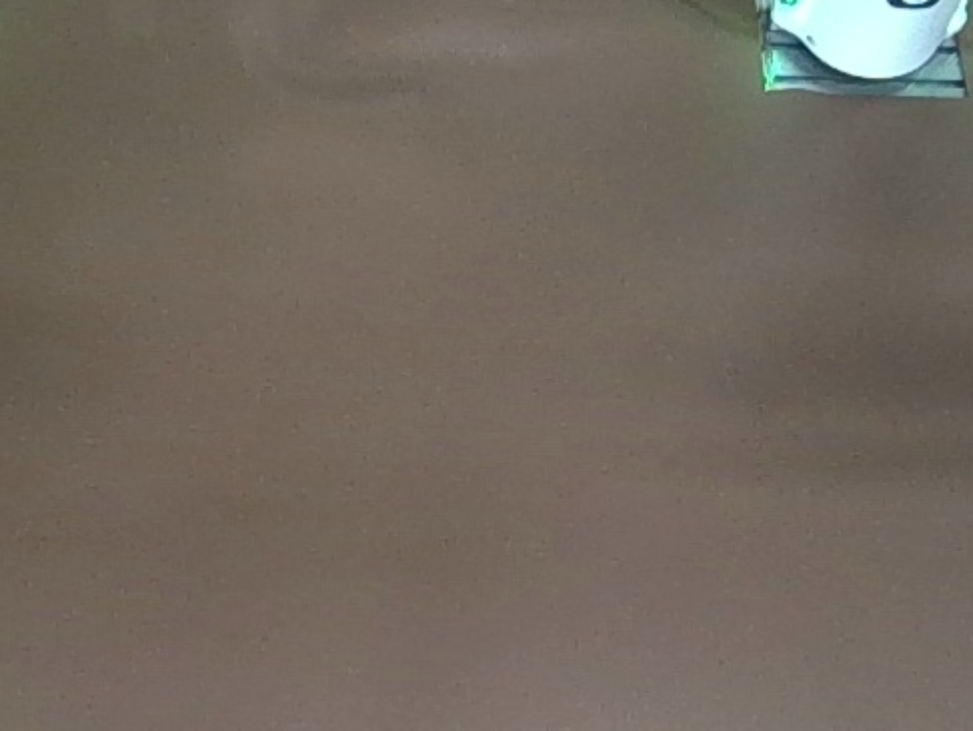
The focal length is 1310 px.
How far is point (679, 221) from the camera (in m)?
1.194
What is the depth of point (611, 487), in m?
1.114
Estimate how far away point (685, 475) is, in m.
1.119
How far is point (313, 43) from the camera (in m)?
1.248
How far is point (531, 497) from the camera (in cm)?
111.4
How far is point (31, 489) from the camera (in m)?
1.114
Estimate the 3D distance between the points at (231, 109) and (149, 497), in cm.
38.8
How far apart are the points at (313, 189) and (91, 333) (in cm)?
24.6
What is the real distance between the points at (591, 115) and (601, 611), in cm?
48.3
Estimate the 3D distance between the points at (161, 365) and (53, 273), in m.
0.138
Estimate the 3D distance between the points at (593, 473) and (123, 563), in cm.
40.8
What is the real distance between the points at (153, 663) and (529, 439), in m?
0.373
